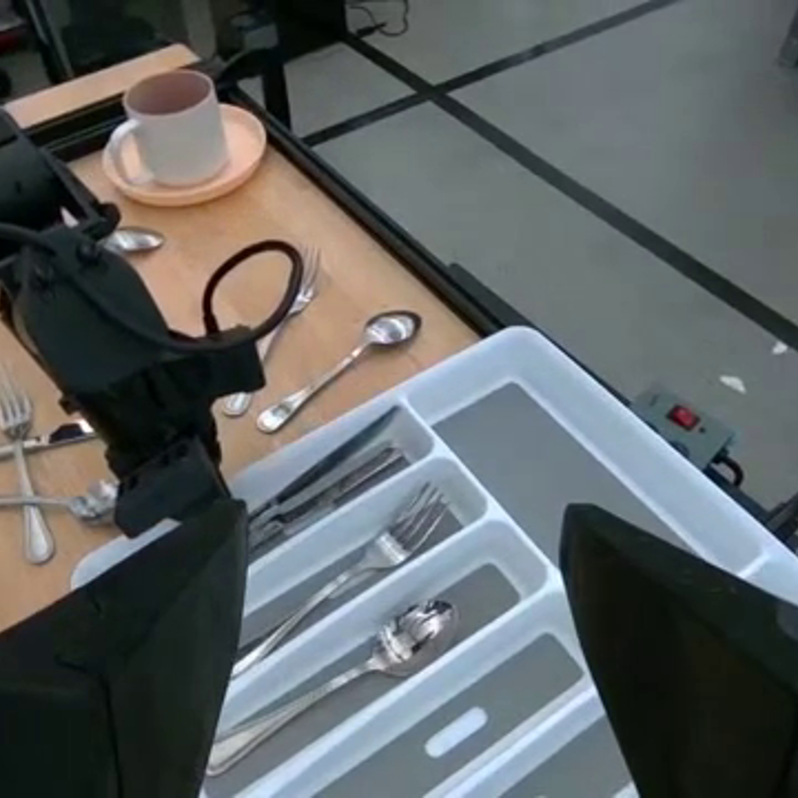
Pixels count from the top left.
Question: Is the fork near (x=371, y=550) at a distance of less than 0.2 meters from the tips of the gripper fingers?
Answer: No

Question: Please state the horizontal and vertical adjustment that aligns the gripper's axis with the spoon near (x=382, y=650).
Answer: Right by 0.015 meters, then down by 0.246 meters

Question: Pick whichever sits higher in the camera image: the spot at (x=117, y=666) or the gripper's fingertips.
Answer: The gripper's fingertips

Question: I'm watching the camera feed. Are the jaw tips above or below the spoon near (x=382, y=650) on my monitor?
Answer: Above

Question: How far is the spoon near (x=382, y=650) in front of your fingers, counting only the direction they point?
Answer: 0.268 meters

